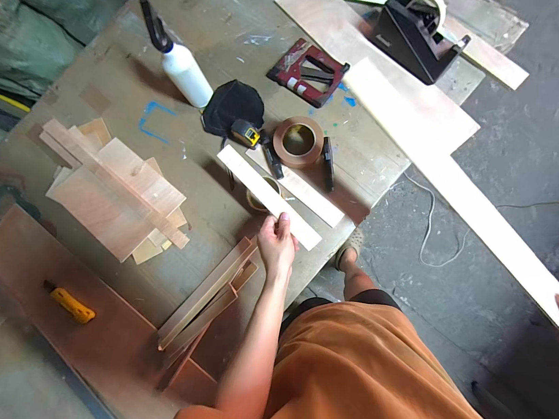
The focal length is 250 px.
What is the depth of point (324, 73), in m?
0.620
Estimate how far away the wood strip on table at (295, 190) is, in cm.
61.4
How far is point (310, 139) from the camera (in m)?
0.570
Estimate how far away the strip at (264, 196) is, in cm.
50.3
